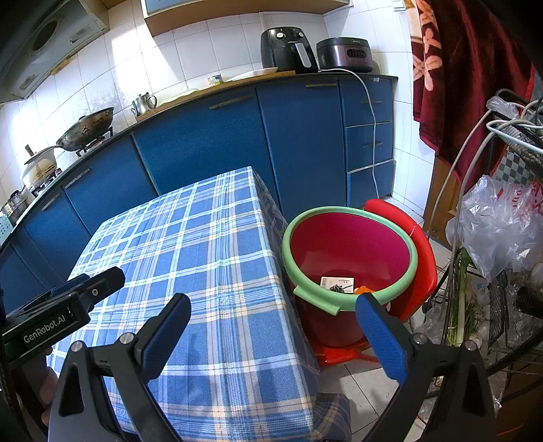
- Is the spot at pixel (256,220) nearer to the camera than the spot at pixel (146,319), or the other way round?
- The spot at pixel (146,319), I think.
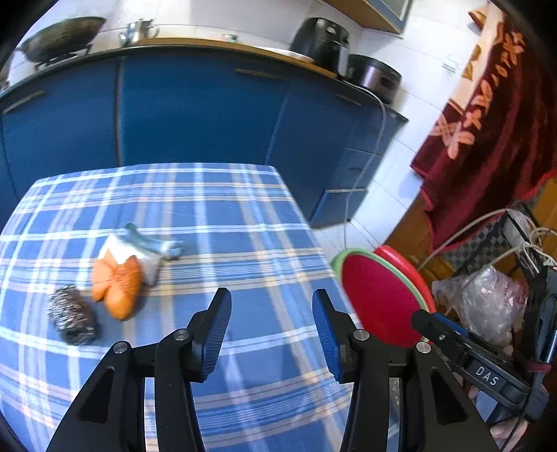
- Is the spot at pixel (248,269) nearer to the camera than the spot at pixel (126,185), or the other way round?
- The spot at pixel (248,269), I think.
